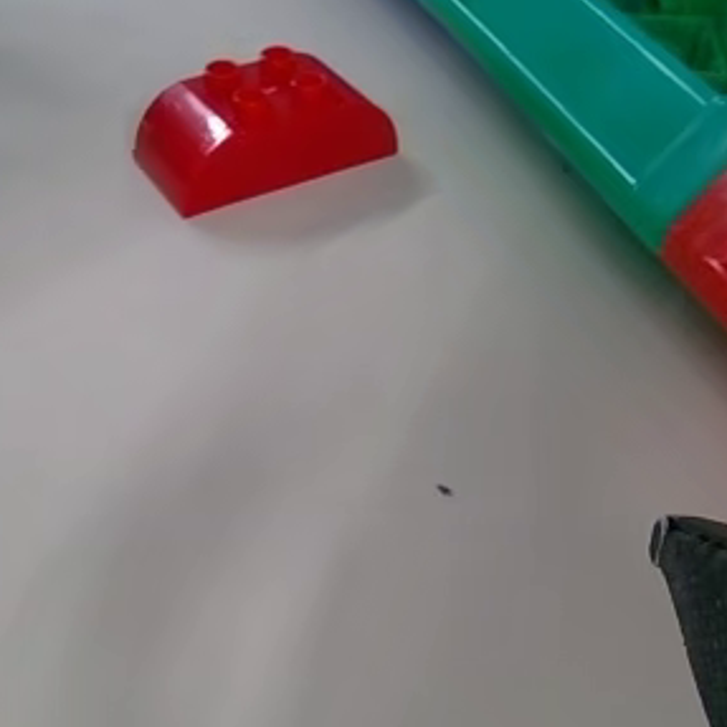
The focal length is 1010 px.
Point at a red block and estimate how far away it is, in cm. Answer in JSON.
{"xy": [231, 132], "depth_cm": 24.7}
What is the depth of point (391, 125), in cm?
26.5
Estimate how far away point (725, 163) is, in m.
0.195
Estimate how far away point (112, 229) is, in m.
0.251
